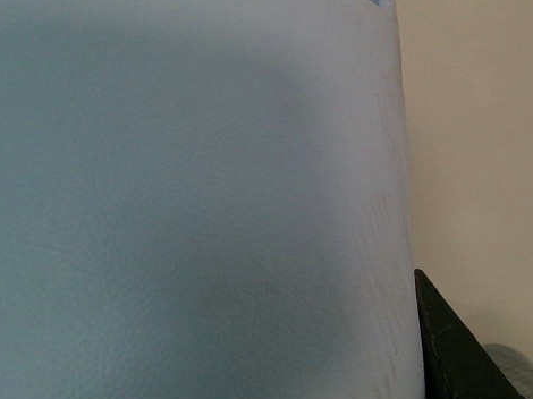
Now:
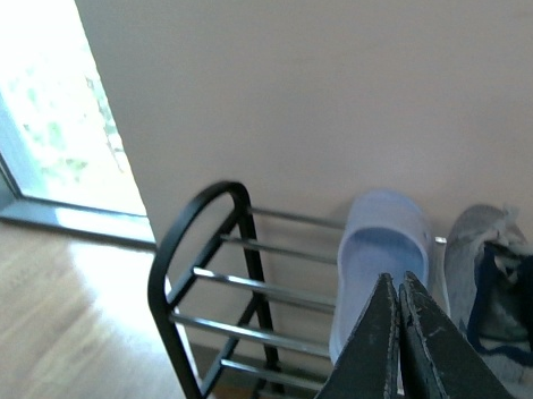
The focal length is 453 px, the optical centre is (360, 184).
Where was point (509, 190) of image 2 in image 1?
out of view
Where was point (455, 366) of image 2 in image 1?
on the gripper
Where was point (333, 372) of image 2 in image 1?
on the gripper
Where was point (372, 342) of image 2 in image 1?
on the gripper
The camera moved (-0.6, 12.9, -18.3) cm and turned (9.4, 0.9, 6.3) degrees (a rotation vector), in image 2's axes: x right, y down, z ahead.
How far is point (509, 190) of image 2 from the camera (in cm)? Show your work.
In image 1: out of view, so can't triangulate
Depth by eye: about 51.5 cm
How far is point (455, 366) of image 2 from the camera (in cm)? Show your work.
In image 1: it moves with the camera, so can't triangulate
Depth by eye: about 7.0 cm
